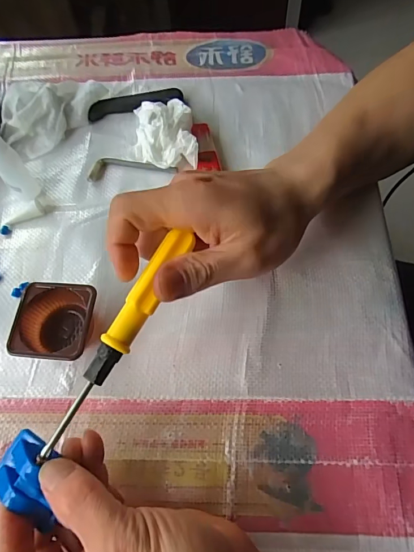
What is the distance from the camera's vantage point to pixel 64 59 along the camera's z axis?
430 mm

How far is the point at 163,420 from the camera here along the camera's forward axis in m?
0.256

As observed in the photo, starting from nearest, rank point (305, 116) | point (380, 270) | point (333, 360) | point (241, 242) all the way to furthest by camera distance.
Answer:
point (241, 242), point (333, 360), point (380, 270), point (305, 116)

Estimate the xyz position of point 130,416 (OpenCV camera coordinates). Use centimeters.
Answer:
(-5.1, 9.4, 25.8)

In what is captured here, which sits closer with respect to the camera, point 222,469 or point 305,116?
point 222,469

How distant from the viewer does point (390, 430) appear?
24.3 cm

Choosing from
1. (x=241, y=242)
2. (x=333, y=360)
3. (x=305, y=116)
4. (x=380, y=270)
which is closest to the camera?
(x=241, y=242)

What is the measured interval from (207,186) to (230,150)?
6.47 inches

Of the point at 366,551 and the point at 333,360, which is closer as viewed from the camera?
the point at 366,551

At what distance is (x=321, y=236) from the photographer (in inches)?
12.19

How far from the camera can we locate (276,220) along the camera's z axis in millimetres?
227

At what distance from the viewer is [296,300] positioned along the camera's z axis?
0.289 m

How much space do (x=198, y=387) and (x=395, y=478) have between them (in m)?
0.131

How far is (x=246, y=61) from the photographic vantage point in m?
0.417

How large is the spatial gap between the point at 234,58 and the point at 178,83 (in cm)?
7.1

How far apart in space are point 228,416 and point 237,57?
0.370 metres

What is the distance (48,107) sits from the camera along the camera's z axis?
0.363 m

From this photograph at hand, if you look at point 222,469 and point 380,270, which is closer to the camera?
point 222,469

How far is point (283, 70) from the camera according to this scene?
40.9 centimetres

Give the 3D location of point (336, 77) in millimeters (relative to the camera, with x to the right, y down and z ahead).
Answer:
(134, -205, 399)

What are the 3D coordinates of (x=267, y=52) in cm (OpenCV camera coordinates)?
(6.6, -24.3, 41.8)

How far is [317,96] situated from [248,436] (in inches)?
12.92

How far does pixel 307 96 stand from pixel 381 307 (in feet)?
0.761
